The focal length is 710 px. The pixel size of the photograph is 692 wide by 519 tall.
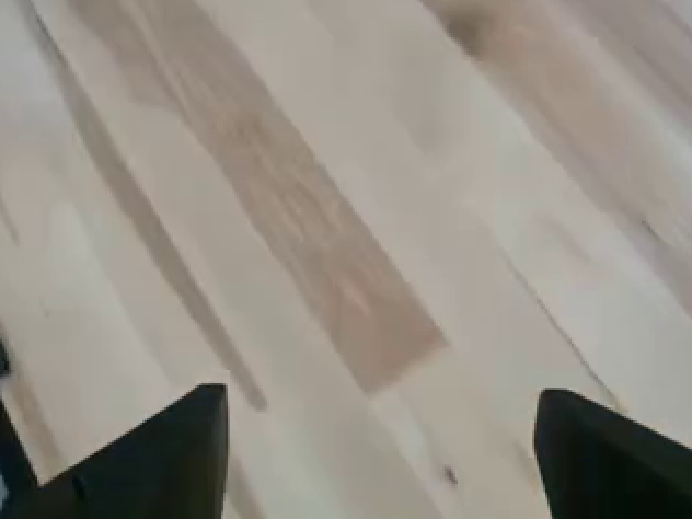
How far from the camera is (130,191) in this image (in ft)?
1.323

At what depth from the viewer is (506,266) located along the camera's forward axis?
1.072 ft

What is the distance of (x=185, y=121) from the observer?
1.311ft

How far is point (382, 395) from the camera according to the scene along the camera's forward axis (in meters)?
0.333

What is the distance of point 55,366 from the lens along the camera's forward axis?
1.303 feet

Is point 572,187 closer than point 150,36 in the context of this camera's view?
Yes

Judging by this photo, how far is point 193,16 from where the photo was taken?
1.352ft

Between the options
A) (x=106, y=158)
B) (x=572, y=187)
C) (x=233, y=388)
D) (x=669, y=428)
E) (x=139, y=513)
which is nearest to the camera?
(x=139, y=513)

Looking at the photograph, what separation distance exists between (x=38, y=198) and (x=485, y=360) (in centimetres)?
28.3

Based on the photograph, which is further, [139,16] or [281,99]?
[139,16]

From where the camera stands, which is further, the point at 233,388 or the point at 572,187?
the point at 233,388

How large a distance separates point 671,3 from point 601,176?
0.275ft

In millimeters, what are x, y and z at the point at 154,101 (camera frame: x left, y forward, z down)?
(111, 409, -91)

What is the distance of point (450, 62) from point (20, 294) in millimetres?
279

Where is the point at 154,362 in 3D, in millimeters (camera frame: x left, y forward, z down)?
(104, 376, 56)

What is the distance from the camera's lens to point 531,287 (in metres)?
0.321

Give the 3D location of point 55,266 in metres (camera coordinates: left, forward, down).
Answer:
(0.171, 0.411, 0.004)

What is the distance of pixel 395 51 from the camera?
36.6cm

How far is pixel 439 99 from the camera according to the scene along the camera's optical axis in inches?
13.90

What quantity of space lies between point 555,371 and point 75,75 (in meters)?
0.328

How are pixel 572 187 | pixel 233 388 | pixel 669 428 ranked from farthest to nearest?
pixel 233 388, pixel 572 187, pixel 669 428

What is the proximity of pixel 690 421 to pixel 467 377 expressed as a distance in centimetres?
9.2

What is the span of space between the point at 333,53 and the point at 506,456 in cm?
21.9
